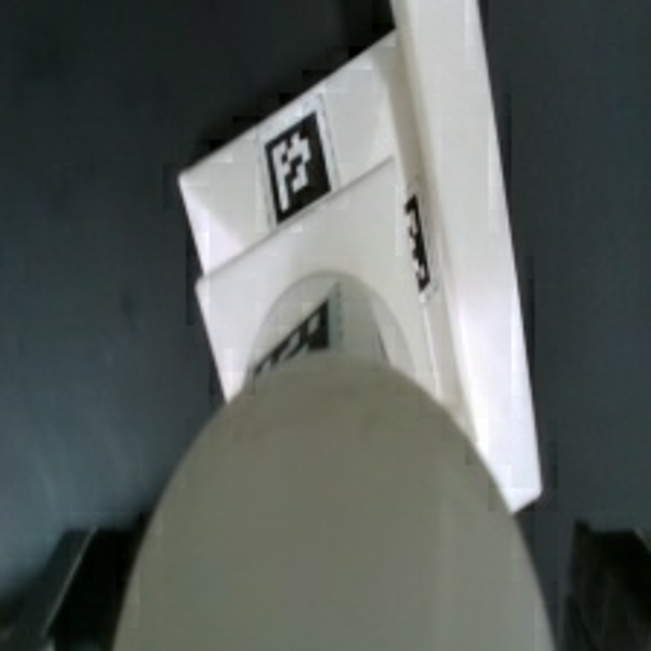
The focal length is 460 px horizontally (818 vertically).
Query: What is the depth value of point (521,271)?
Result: 0.187 meters
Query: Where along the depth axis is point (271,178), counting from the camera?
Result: 0.160 meters
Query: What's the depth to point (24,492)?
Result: 0.197 meters
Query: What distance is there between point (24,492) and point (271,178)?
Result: 0.135 meters
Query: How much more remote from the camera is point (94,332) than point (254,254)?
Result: 0.066 meters
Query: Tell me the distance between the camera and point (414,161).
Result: 0.165 meters
